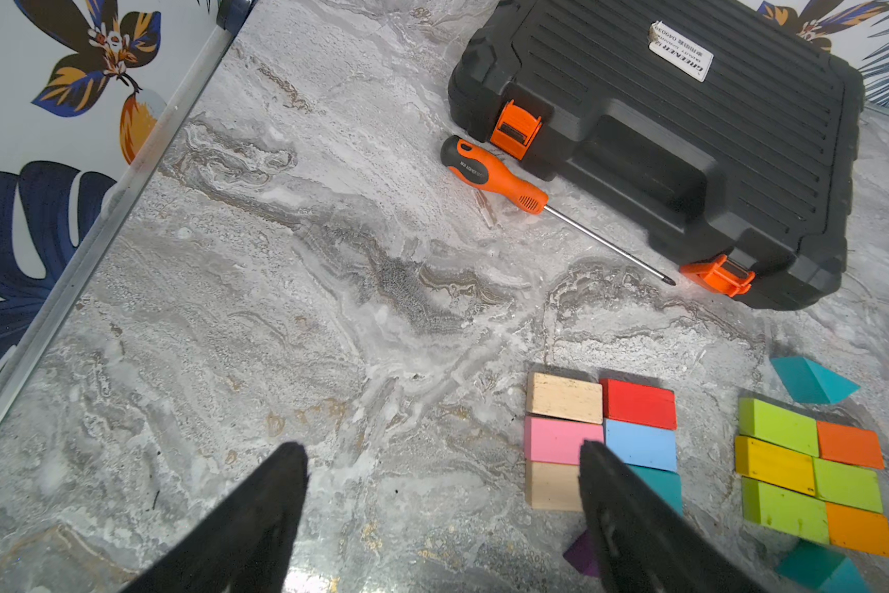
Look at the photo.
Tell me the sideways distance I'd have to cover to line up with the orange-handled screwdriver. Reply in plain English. Estimate: 2.7 cm to the right.
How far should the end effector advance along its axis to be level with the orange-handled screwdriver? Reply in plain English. Around 26.1 cm forward.
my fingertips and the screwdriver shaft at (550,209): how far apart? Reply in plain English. roughly 27.9 cm
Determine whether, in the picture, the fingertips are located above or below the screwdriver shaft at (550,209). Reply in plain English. The fingertips appear below the screwdriver shaft at (550,209) in the picture.
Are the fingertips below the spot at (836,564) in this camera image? No.
